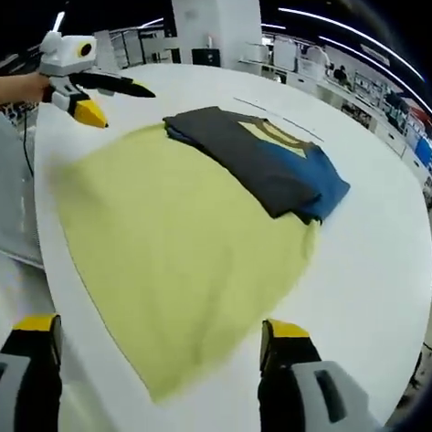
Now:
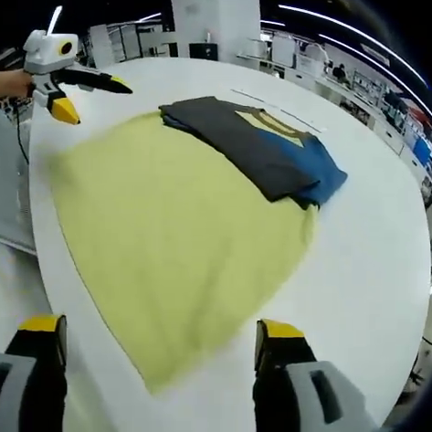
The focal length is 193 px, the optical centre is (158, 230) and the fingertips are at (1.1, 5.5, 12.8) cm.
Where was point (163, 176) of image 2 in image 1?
[166, 192]
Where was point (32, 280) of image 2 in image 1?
[39, 294]
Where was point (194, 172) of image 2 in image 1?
[197, 187]
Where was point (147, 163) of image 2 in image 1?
[151, 177]
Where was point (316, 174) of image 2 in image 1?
[318, 187]
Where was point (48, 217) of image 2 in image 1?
[55, 231]
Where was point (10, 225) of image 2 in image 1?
[16, 238]
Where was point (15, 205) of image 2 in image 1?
[20, 213]
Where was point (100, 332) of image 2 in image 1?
[103, 342]
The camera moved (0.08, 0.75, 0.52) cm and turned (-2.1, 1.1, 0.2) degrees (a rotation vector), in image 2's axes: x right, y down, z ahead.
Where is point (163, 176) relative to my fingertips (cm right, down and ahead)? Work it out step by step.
In image 1: (166, 192)
Lens distortion: small
Corrected for the turn = (166, 192) rotated by (2.1, -1.1, -0.2) degrees = (162, 185)
Parallax in y = 185 − 176 = 9 px, too small to triangulate
Estimated depth ≈ 22.5 cm
Right of the camera ≈ 0.6 cm
Down from the camera ≈ -6.5 cm
Offset = (right, down, depth) − fingertips = (0.6, -6.5, 22.5) − (1.1, 5.5, 12.8) = (-0.5, -12.0, 9.7) cm
Would closing now pinch that exact spot? no
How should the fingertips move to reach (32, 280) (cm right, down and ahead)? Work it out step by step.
In image 1: (39, 294)
Lens distortion: too large to triangulate
Estimated depth ≈ 21.3 cm
Right of the camera ≈ -16.9 cm
Down from the camera ≈ 6.7 cm
Offset = (right, down, depth) − fingertips = (-16.9, 6.7, 21.3) − (1.1, 5.5, 12.8) = (-18.0, 1.2, 8.5) cm
Would closing now pinch that exact spot? no
